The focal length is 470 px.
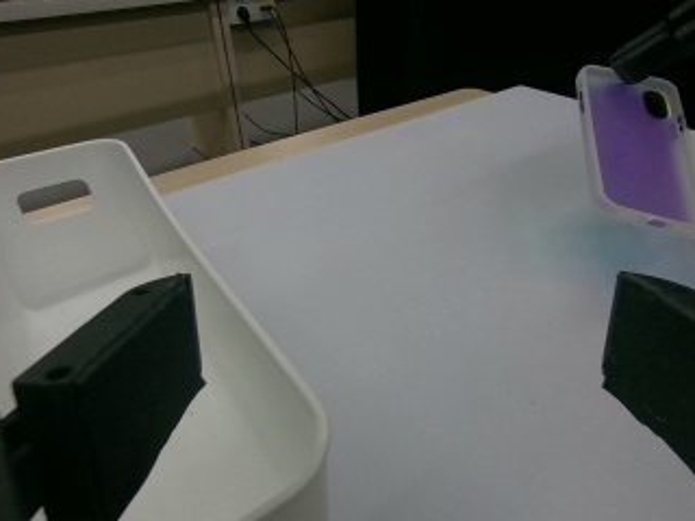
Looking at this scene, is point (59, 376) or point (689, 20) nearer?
point (59, 376)

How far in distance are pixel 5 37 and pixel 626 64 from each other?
1.619 meters

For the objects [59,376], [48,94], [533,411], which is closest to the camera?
[59,376]

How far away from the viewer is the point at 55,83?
4.819ft

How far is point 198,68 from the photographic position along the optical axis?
1.677 m

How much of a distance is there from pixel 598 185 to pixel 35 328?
0.365 metres

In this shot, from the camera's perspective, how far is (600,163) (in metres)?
0.305

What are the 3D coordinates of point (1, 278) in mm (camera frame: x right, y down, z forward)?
(-211, 11, 294)

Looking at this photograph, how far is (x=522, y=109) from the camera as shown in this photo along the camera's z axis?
60.1 centimetres

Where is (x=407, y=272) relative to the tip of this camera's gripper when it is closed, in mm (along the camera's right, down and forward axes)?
(29, 1, 220)

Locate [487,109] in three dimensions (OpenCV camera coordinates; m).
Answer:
(0.183, -0.197, 0.606)

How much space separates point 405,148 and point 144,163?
2.024 meters

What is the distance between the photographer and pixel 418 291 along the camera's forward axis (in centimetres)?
31.7

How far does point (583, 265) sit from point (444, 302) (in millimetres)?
111

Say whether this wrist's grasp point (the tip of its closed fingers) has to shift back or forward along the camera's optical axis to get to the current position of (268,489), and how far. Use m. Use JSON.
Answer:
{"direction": "forward", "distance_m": 0.096}

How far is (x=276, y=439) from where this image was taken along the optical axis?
191mm

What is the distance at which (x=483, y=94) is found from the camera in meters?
0.713

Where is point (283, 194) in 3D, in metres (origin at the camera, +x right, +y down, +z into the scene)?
(-0.059, -0.061, 0.439)

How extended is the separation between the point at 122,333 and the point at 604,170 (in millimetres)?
316

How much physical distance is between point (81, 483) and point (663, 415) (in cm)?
9.2

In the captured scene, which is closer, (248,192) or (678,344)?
(678,344)

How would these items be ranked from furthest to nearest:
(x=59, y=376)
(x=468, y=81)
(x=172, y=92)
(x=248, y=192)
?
(x=172, y=92) → (x=468, y=81) → (x=248, y=192) → (x=59, y=376)

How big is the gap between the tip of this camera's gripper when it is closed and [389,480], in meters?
0.133

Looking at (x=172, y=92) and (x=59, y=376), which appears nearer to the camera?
(x=59, y=376)

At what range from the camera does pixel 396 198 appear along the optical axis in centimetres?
42.3

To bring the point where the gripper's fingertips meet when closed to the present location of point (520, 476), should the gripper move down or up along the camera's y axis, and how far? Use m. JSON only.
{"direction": "down", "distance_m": 0.090}

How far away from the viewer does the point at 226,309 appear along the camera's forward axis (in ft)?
0.603
